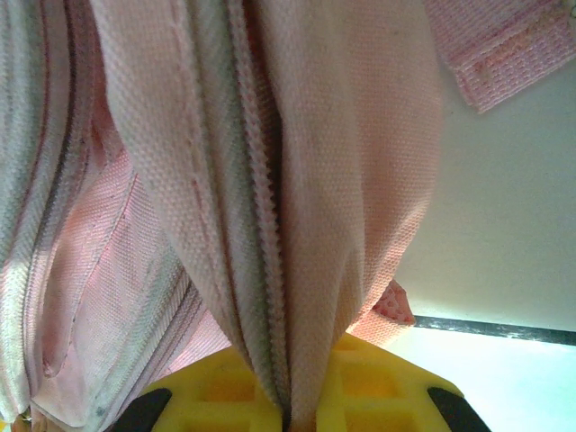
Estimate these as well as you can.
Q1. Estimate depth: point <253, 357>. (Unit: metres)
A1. Maybe 0.063 metres.

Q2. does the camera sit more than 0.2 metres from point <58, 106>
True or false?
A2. False

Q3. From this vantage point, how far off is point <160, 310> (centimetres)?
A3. 10.5 centimetres.

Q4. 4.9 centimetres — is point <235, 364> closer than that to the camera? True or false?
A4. False

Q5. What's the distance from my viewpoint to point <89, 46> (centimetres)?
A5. It's 8.2 centimetres away.

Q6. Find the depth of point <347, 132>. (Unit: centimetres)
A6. 6.4 centimetres.

